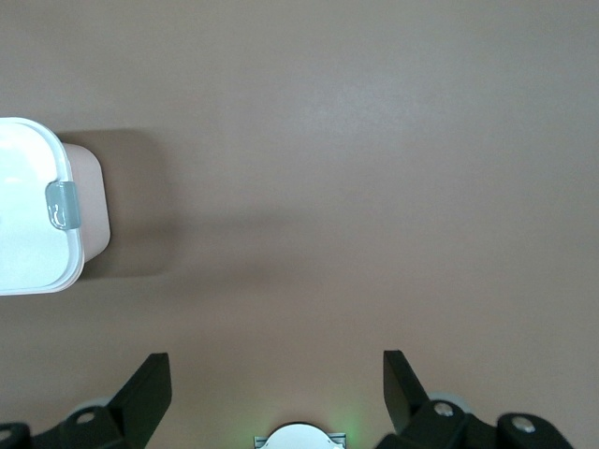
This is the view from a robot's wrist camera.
Guess how far the spot at (120, 35) is from the lens.
1: 23.1 in
2: 10.7 in
3: 5.0 in
Answer:
1
The spot at (348, 94) — depth?
1: 23.8 in
2: 6.7 in
3: 45.0 in
4: 12.6 in
Answer:
1
From this vantage point, how far off is the spot at (47, 236)?
1: 19.5 in
2: 11.9 in
Answer:
1
Relative to the camera, is the spot at (408, 284) nearer than the spot at (348, 17)?
1: Yes
2: No
Answer:
2
